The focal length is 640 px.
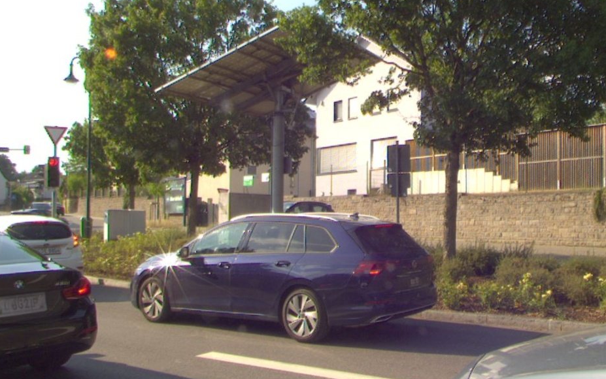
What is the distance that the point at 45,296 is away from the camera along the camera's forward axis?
560 centimetres

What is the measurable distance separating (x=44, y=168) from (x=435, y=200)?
643 inches

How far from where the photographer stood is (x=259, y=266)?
25.8 feet

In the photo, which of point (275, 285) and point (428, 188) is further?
point (428, 188)

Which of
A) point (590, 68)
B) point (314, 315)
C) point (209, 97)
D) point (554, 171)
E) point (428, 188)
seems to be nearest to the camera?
point (314, 315)

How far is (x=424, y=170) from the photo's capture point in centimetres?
3375

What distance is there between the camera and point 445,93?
34.1 feet

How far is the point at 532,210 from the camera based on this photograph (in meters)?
24.8

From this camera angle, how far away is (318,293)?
290 inches

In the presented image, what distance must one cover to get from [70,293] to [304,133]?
14.6 metres

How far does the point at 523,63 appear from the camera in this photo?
1009cm

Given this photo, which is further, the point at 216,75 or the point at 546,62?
the point at 216,75

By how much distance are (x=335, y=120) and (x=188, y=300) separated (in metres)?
35.3

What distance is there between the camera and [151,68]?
60.9ft

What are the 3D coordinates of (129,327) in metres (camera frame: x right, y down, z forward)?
(-2.27, 1.77, 8.76)

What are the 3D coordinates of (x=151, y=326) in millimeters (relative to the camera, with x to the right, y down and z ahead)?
(-2005, 1774, 8848)

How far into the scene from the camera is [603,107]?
10239 millimetres

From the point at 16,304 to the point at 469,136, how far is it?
883 cm

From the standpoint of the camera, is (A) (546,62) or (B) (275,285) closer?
(B) (275,285)

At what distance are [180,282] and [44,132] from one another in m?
19.3

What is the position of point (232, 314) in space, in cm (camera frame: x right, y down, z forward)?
(-87, 152, 818)

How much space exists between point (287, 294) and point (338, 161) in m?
35.4

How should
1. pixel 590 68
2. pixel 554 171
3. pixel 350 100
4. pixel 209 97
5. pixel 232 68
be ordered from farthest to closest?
pixel 350 100
pixel 554 171
pixel 209 97
pixel 232 68
pixel 590 68
